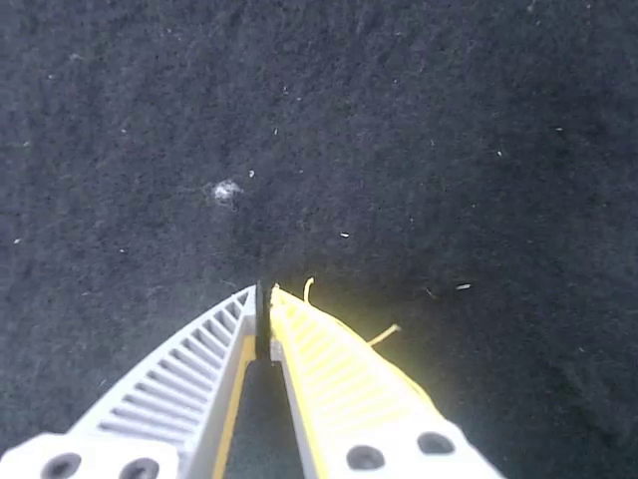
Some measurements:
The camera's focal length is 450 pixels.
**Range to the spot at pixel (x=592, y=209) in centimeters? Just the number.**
14

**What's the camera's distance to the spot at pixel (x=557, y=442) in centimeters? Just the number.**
13

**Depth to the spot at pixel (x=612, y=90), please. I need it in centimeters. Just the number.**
14

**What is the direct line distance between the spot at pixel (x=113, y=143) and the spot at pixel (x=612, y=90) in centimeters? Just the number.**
16

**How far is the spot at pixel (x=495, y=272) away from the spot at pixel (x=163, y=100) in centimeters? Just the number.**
11

